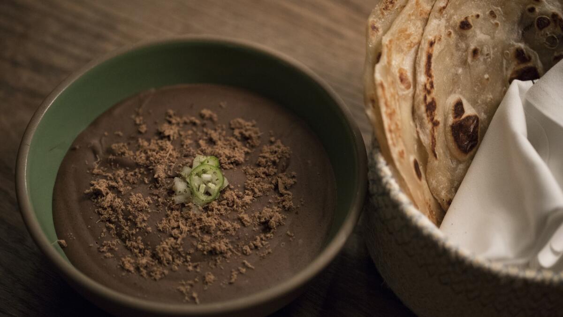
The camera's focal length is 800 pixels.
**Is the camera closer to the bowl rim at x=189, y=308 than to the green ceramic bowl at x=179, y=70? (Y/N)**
Y

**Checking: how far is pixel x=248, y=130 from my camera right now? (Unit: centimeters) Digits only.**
37.9

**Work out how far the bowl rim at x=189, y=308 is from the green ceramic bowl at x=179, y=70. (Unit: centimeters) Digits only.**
13.9

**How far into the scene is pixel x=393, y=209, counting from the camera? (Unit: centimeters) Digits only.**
30.8

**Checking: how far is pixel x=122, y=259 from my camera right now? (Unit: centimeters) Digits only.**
33.2

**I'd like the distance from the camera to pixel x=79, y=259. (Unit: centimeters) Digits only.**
33.4

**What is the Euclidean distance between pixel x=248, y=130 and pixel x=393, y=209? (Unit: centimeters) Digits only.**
9.8

